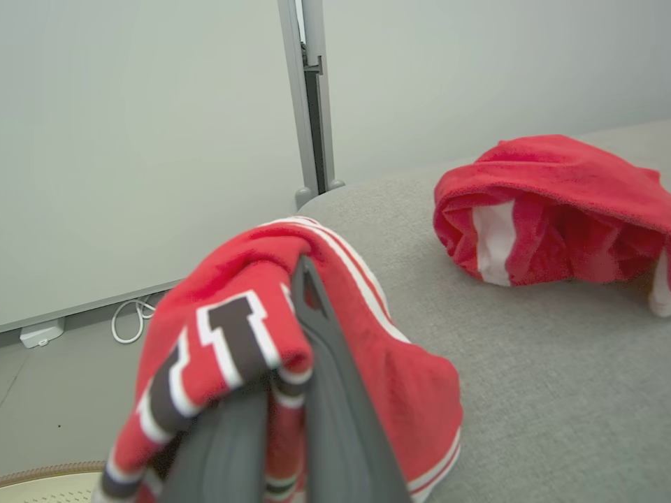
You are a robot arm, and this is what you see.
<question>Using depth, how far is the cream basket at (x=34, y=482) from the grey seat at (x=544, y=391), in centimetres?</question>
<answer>around 55.6 centimeters</answer>
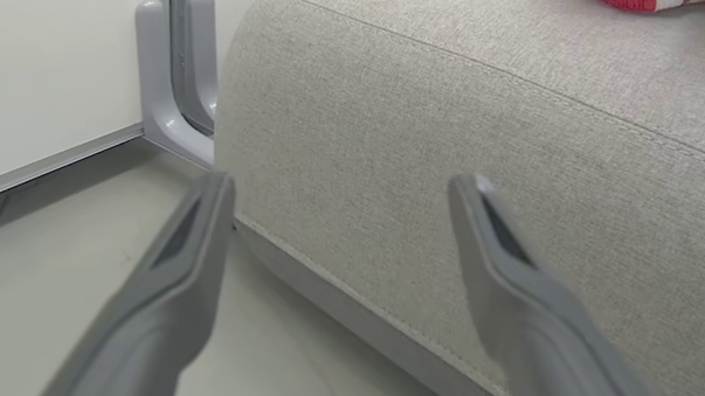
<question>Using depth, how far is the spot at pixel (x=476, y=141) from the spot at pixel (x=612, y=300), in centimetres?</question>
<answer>around 12.1 centimeters</answer>
